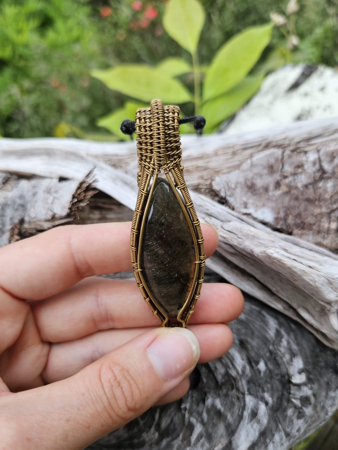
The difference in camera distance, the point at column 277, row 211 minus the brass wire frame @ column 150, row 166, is 23 millimeters.
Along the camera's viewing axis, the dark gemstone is 157 millimeters out.
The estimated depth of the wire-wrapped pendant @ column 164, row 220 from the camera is 154 millimeters.
